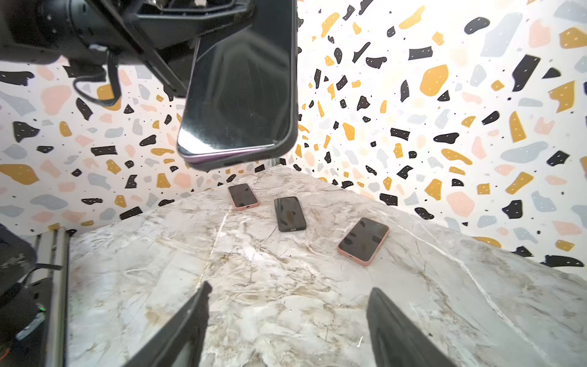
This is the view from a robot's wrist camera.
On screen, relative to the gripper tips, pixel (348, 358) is lower.
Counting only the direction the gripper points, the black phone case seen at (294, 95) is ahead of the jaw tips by 6.1 cm.
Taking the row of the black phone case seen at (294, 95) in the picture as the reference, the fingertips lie below it.
